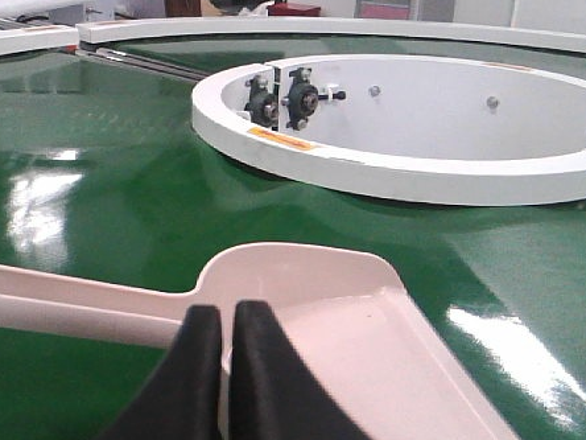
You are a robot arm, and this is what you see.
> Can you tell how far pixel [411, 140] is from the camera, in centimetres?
118 cm
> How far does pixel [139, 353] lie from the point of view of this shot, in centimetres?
39 cm
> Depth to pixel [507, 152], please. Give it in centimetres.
112 cm
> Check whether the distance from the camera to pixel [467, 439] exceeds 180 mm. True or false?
true
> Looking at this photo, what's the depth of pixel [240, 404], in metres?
0.10 m
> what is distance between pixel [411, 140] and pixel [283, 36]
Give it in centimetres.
59 cm
